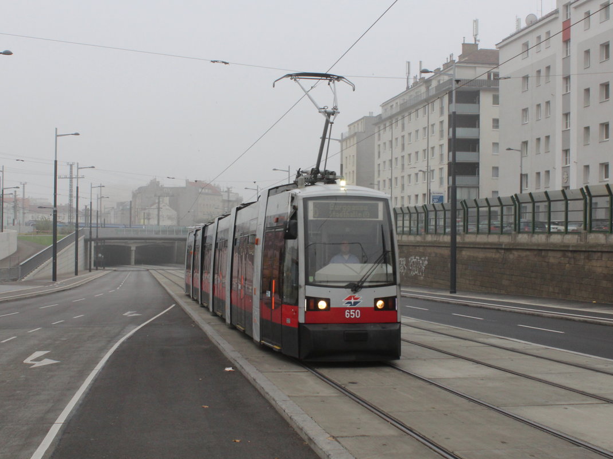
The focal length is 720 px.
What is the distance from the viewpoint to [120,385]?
978cm

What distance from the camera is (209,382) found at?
9.93 metres

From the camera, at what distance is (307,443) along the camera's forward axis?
652 centimetres

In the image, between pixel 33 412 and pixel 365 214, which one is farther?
pixel 365 214

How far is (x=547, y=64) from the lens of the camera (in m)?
55.0

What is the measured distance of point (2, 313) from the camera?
24692mm

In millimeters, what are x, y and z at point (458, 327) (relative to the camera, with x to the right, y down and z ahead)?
(3757, 2426, 17795)

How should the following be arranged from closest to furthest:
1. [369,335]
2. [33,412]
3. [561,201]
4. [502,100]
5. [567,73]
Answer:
1. [33,412]
2. [369,335]
3. [561,201]
4. [567,73]
5. [502,100]

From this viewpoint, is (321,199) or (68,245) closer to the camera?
(321,199)

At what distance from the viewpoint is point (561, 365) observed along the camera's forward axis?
11219mm

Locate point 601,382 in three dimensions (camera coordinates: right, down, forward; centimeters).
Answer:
(396, 205, 966)

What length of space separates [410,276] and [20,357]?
34.7m

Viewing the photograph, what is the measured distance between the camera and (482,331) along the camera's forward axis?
16.6 m

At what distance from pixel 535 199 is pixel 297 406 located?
81.1 ft

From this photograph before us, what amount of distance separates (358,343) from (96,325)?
1110 cm

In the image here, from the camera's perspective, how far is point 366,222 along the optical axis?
11.4 m

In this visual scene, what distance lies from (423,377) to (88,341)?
8442 mm

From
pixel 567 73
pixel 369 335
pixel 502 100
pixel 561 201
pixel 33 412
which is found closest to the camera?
pixel 33 412

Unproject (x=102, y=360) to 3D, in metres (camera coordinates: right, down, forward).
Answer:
(-3.52, 2.26, 12.34)

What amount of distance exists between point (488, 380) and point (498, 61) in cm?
6728

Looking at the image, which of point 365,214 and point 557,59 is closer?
point 365,214

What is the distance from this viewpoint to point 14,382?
10039 millimetres

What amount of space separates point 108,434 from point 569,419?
4638 millimetres
